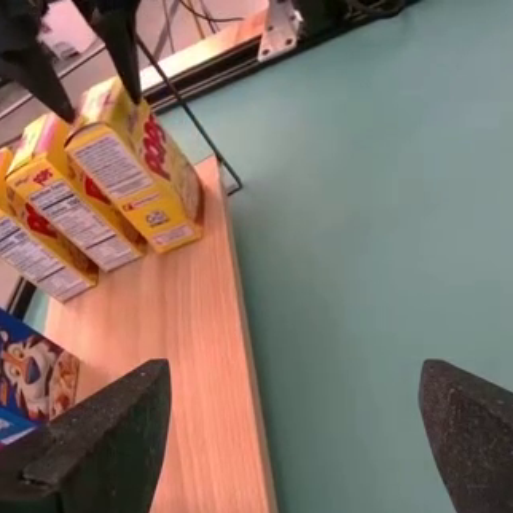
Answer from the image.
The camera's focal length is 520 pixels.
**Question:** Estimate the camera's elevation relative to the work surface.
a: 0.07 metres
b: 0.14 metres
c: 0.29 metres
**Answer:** c

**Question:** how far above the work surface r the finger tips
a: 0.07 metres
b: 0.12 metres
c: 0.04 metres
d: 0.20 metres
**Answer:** d

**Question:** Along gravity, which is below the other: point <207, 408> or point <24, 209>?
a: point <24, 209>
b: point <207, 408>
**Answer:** b

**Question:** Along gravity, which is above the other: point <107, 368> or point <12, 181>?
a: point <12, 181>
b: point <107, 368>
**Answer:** a

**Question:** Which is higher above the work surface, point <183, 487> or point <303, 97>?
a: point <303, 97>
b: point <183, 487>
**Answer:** b

